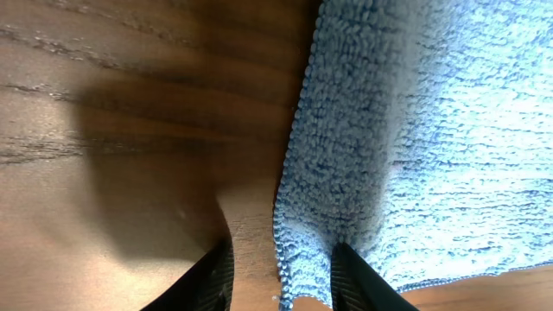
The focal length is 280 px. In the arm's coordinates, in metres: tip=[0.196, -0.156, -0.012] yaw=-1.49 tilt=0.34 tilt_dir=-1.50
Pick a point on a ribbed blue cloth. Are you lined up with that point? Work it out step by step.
Ribbed blue cloth: pixel (417, 180)
Going straight down, the gripper lands at: (274, 252)
Gap right in the picture ≈ 0.057 m
Gap up in the picture ≈ 0.017 m
Picture right, in the arm's axes = (cos(yaw), sin(yaw)) = (cos(-1.49), sin(-1.49)) = (0.081, -0.997)
Picture up, in the arm's axes = (-sin(yaw), cos(yaw)) = (0.997, 0.081)
Move = gap right × picture right + gap up × picture up = 0.057 × (0.081, -0.997) + 0.017 × (0.997, 0.081) = (0.022, -0.055) m
Goal = tip + move = (0.196, -0.156) + (0.022, -0.055) = (0.218, -0.211) m
Length of the move = √(0.022² + (-0.055)²) = 0.059 m
Lined up (within 0.02 m)? 0.059 ≥ 0.02, so no
